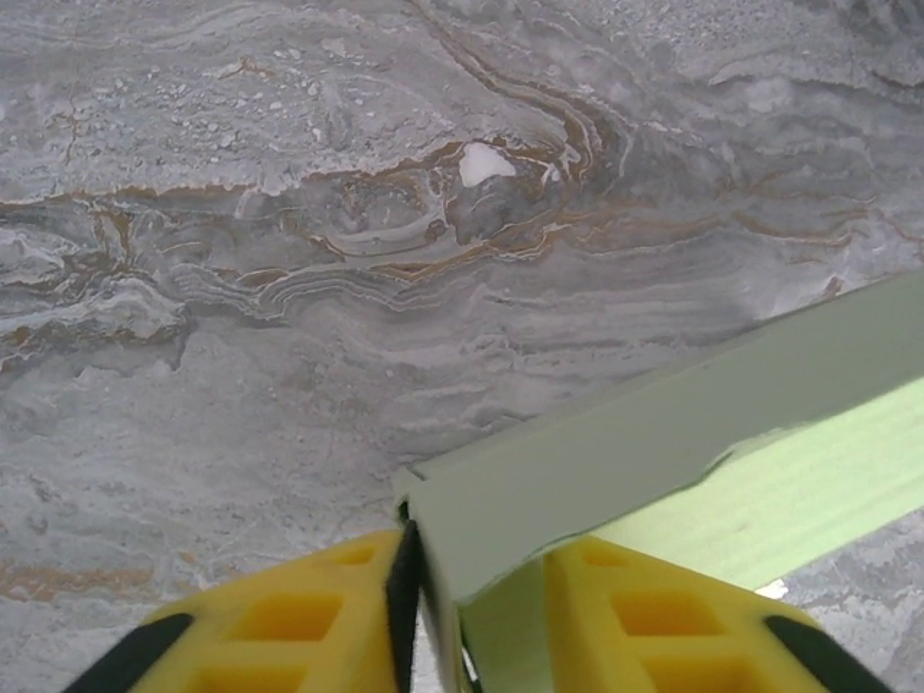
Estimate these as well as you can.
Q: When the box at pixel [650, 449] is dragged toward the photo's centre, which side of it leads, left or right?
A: left
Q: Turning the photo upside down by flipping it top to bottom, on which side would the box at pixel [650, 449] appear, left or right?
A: right
